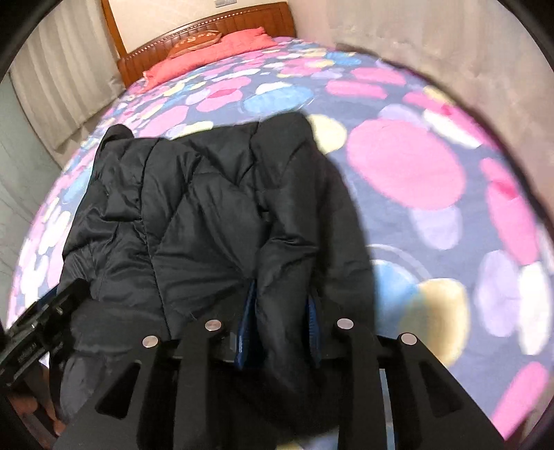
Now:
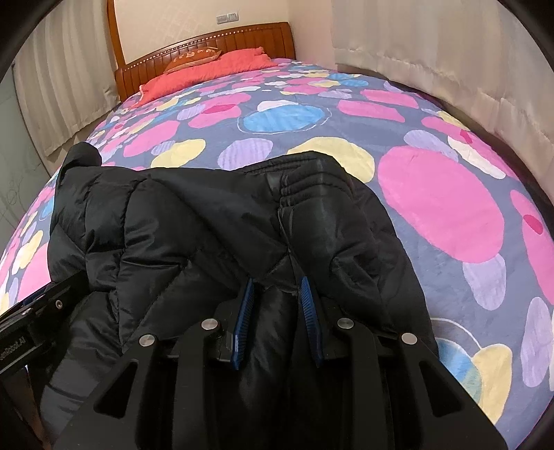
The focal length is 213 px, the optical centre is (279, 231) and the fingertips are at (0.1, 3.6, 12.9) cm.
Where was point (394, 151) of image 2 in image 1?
[367, 123]
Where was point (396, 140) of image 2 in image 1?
[372, 114]
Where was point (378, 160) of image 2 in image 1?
[350, 131]
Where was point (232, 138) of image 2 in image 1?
[234, 119]
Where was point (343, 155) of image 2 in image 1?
[322, 129]
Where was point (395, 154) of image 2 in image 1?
[367, 126]
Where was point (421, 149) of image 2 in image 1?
[394, 121]
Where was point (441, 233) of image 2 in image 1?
[396, 186]
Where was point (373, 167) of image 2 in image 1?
[345, 137]
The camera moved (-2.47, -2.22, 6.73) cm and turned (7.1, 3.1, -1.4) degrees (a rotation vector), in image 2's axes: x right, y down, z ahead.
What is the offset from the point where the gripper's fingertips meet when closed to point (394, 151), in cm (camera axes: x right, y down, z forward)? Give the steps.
Match in image 1: (367, 123)
Lens distortion: too large to triangulate
Depth ≈ 22.2 cm
Right of the camera ≈ 14.2 cm
Down from the camera ≈ -9.8 cm
Offset = (right, down, depth) - fingertips = (14.2, -9.8, 22.2) - (0.1, 3.6, 12.9) = (14.1, -13.4, 9.3) cm
Between the fingers? no
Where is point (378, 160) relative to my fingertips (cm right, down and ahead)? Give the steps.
Match in image 1: (350, 131)
Lens distortion: noticeable, but triangulation still works here
Corrected for the turn = (350, 131) rotated by (-7.1, -3.1, 1.4) degrees = (336, 164)
Parallax in x = 336 - 378 = -42 px
Pixels from centre = 336 - 279 = 57 px
Depth = (focal length · move right - pixels from centre · move ahead) / parallax = (213 · (-2.47) - 57 · 6.73) / (-42) = (-526.11 - 383.61) / (-42) = -909.72 / (-42) = 21.7 cm
Right of the camera ≈ 11.4 cm
Down from the camera ≈ -8.2 cm
Offset = (right, down, depth) - fingertips = (11.4, -8.2, 21.7) - (0.1, 3.6, 12.9) = (11.3, -11.8, 8.8) cm
Between the fingers? no
